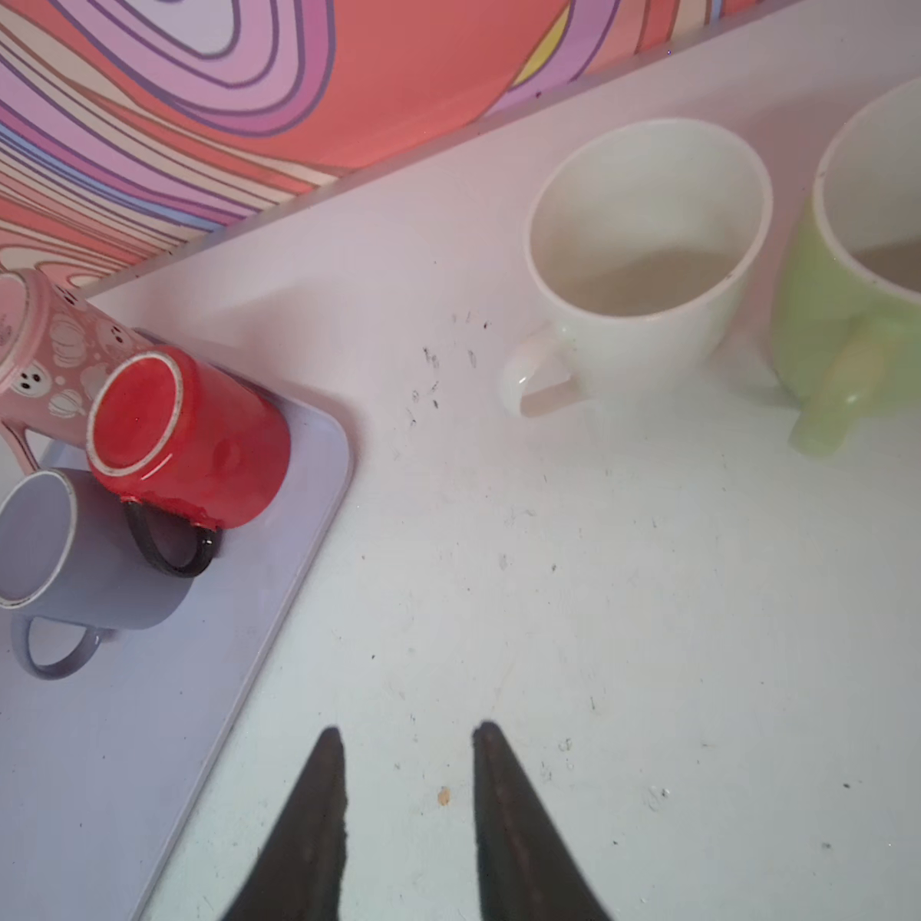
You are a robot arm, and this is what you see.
### Does nudging the pink mug at 33,353 on its left side, as the camera sees it, move it closer or farther, relative to the red mug at 186,436?
closer

### If the gripper needs to retreat from the red mug at 186,436, does it go right or left from the camera's viewpoint?
right

